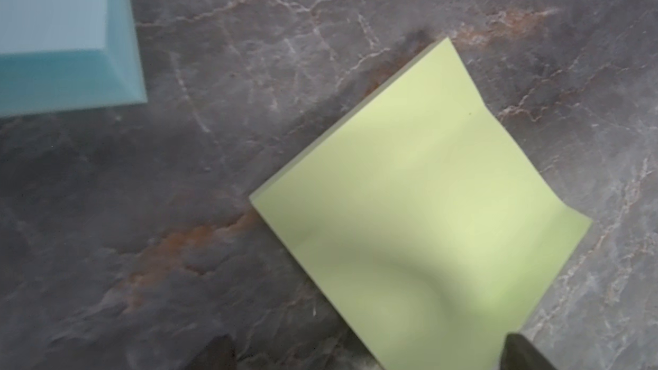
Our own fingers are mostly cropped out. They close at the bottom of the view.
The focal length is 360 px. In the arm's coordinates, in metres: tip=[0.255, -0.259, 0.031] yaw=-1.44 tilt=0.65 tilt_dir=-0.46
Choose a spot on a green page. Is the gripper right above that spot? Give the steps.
Green page: at (421, 219)
Going straight down, the gripper lands at: (340, 331)
Gap right in the picture ≈ 0.023 m
Gap up in the picture ≈ 0.032 m
Picture right, in the arm's axes = (cos(yaw), sin(yaw)) = (cos(-1.44), sin(-1.44)) = (0.130, -0.991)
Picture up, in the arm's axes = (-sin(yaw), cos(yaw)) = (0.991, 0.130)
Move = gap right × picture right + gap up × picture up = 0.023 × (0.130, -0.991) + 0.032 × (0.991, 0.130) = (0.035, -0.019) m
Goal = tip + move = (0.255, -0.259) + (0.035, -0.019) = (0.290, -0.278) m
Distance to move = √(0.035² + (-0.019)²) = 0.040 m
Lined up (within 0.02 m)? 0.040 ≥ 0.02, so no
